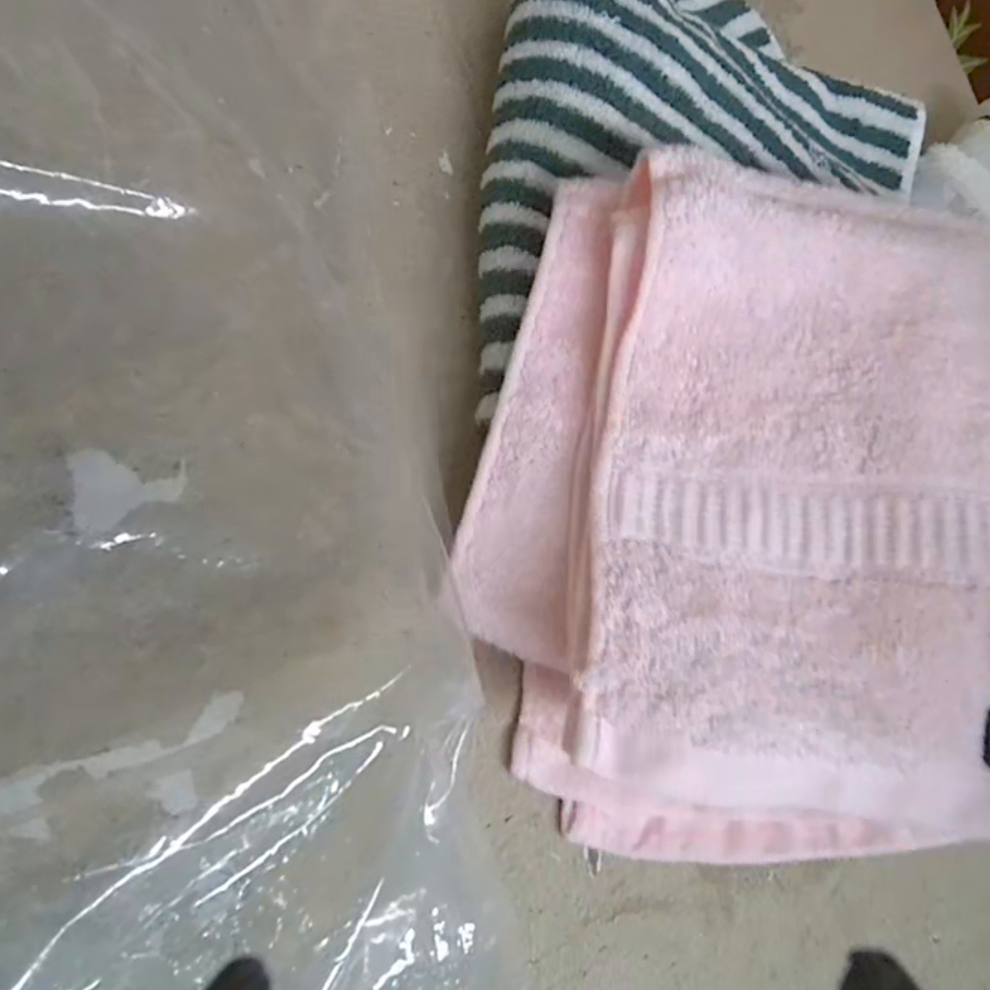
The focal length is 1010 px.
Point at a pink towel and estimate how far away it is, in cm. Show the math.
Pixel: (778, 550)
Edge pixels: (734, 861), (898, 205)
Apparent size = √((898 − 734)² + (861 − 205)²) = 676 px
Real size ≈ 20.1 cm
Depth = focal length × real size ÷ apparent size = 1010 × 20.1 ÷ 676 = 30.0 cm
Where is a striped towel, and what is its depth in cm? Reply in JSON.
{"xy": [637, 63], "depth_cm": 37.2}
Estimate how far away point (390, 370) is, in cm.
32.1
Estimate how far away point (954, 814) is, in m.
0.266
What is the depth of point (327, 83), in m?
0.345
